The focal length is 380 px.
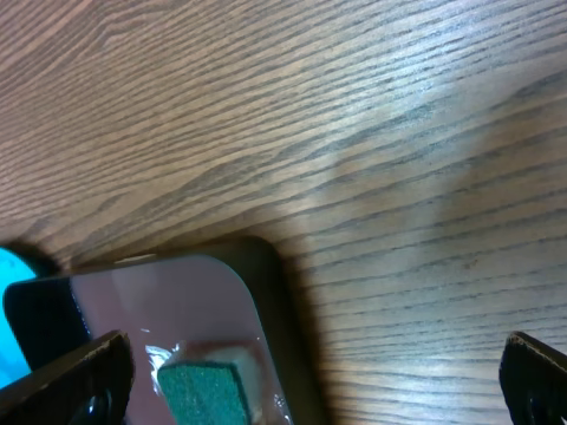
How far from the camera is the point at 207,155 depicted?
207 millimetres

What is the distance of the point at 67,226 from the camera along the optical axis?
10.70 inches

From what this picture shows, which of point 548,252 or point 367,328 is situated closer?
point 548,252

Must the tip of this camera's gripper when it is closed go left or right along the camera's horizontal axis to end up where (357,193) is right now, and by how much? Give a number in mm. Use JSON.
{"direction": "right", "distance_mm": 27}

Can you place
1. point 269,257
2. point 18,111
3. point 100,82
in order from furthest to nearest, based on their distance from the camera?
point 18,111 → point 100,82 → point 269,257

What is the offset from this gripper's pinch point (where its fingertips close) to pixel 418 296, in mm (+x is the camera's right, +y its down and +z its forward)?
(57, 6, 84)

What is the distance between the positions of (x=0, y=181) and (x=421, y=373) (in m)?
0.307

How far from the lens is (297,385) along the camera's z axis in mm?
196

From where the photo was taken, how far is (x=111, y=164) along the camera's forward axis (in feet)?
0.782

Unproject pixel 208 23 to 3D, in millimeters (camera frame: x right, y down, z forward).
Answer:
(-35, -90, 185)

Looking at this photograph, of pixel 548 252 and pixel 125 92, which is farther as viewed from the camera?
pixel 125 92

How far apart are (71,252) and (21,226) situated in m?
0.049

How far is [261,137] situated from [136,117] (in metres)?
0.079

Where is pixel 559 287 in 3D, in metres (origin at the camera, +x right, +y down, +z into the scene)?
(0.116, 0.032, 0.150)

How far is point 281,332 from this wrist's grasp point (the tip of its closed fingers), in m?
0.101

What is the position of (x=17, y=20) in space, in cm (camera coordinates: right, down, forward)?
(-15.6, -11.3, 23.7)

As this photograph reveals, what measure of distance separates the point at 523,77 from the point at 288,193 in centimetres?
11.2

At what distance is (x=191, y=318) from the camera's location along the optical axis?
0.792 feet

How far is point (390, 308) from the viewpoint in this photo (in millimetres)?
187

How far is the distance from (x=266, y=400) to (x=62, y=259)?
0.579ft

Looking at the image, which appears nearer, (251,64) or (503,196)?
(503,196)

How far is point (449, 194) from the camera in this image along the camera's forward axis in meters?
0.159

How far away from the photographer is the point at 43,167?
26.5 centimetres

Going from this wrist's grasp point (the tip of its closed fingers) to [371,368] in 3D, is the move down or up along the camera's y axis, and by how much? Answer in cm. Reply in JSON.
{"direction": "down", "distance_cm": 4.9}

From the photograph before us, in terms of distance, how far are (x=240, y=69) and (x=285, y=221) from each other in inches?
3.04

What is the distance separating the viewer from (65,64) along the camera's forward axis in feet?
0.758

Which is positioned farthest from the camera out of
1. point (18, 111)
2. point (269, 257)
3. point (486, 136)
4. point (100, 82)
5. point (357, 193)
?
point (18, 111)
